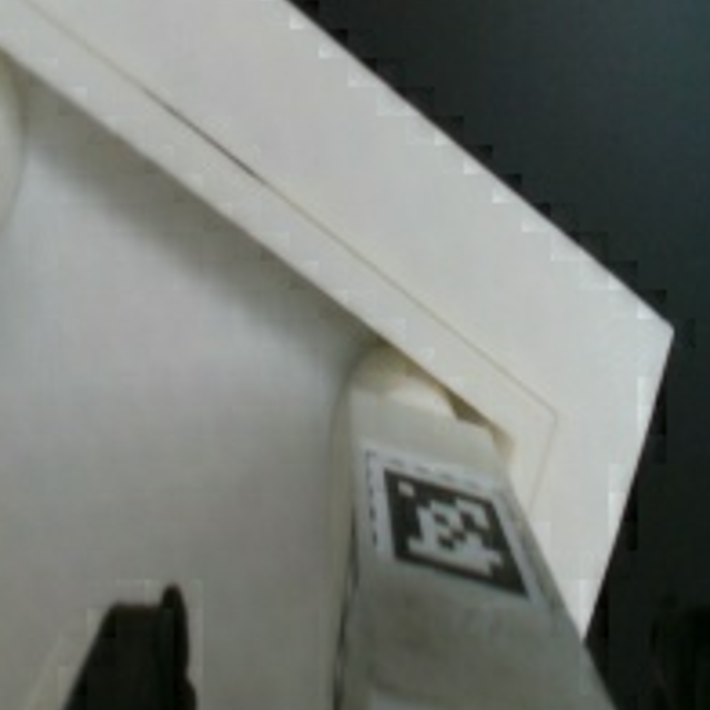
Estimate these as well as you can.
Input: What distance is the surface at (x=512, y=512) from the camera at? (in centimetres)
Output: ~10.1 cm.
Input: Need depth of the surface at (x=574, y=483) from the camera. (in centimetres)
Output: ~13.0 cm.
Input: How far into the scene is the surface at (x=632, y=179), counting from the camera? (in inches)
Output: ~6.0 in.
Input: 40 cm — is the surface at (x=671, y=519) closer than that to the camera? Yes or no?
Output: Yes.
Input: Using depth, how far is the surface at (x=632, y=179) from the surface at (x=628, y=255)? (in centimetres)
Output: ~1.2 cm.
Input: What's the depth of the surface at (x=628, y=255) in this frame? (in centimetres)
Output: ~15.4 cm.
